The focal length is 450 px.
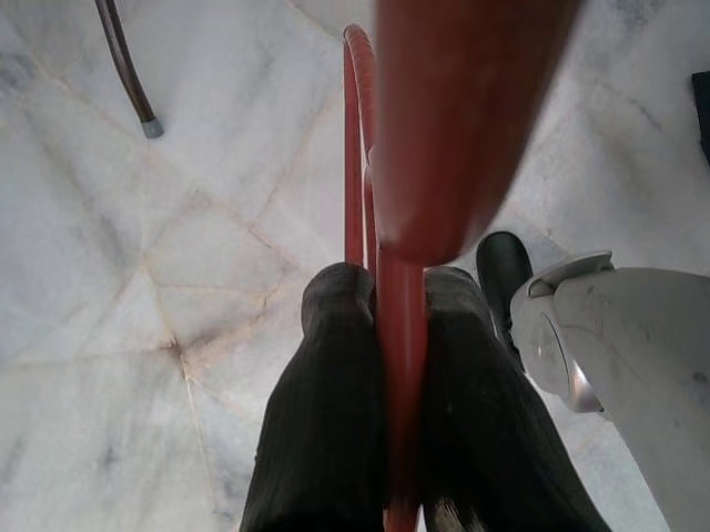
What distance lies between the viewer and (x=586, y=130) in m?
0.577

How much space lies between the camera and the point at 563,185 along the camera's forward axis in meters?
0.586

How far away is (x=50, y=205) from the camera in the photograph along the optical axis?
653 millimetres

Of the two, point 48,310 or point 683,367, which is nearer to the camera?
point 683,367

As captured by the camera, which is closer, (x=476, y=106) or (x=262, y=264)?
(x=476, y=106)

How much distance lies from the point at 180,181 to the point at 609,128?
59.1 centimetres

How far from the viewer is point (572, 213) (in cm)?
58.9

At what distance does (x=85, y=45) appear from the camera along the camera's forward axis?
24.54 inches

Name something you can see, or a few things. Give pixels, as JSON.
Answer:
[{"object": "red hanger", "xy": [402, 223]}]

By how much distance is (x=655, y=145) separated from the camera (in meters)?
0.573

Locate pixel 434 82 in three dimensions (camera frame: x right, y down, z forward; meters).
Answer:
(0.012, -0.028, 0.065)

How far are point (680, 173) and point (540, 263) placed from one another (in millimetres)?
212

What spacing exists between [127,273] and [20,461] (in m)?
0.348

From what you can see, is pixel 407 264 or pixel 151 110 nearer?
pixel 407 264

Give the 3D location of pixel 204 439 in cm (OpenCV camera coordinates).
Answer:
(-22.5, 25.4, 66.1)

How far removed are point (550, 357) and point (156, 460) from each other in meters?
0.616

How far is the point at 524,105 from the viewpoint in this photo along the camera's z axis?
2.69 inches

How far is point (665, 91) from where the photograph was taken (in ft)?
1.851
